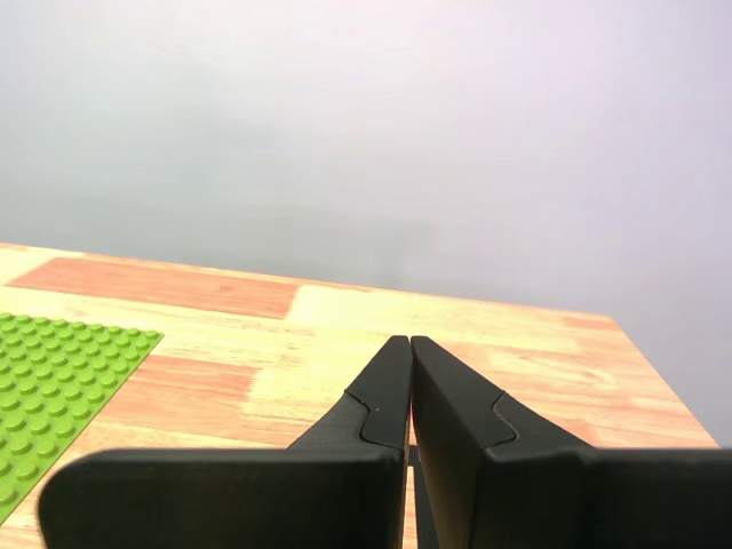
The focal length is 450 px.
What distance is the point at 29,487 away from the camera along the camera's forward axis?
0.847 ft

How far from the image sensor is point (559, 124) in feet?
3.019

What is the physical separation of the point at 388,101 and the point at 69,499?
0.964m

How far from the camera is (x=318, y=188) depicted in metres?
1.014

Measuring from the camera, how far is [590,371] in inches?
16.72

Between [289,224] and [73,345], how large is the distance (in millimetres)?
710

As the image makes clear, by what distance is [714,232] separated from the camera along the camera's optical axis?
3.262 ft

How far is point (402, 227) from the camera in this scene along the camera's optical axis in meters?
1.042

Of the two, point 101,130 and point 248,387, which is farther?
point 101,130

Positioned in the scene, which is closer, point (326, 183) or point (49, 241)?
point (326, 183)

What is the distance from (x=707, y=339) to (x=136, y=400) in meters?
1.268

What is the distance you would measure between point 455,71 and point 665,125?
44.1cm

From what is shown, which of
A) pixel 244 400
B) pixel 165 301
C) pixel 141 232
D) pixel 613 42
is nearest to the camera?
pixel 244 400

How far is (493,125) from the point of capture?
93.0 cm

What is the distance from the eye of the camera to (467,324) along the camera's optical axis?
1.565 ft

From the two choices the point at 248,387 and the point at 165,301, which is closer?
the point at 248,387

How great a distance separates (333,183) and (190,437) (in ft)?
2.532

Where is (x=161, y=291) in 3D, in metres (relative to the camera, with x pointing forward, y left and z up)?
(0.471, 0.222, -0.018)

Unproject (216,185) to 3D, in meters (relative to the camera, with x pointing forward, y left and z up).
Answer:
(1.025, 0.357, 0.202)

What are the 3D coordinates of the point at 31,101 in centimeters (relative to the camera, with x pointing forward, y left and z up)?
(96.1, 73.5, 37.3)

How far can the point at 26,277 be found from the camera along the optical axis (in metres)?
0.466

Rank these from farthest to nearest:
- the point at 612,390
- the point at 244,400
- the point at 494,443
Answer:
the point at 612,390
the point at 244,400
the point at 494,443

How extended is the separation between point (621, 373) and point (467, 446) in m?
0.430
